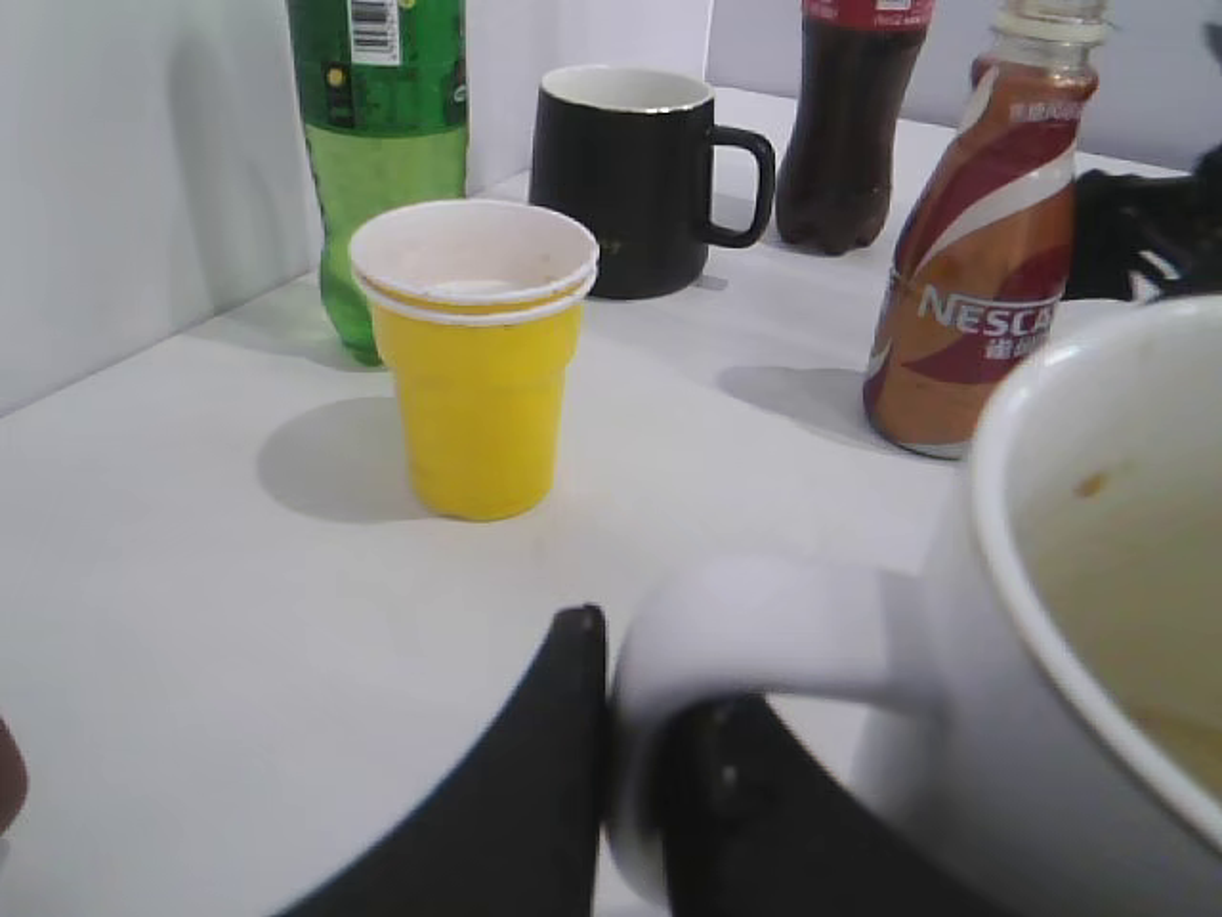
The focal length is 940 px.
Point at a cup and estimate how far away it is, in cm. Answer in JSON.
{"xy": [625, 134], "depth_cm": 40.3}
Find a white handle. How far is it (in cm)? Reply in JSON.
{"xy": [745, 625], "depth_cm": 8.9}
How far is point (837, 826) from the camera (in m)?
0.072
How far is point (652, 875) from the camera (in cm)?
10.5
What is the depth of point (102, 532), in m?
0.286
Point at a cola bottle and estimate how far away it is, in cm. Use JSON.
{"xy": [863, 42], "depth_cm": 44.7}
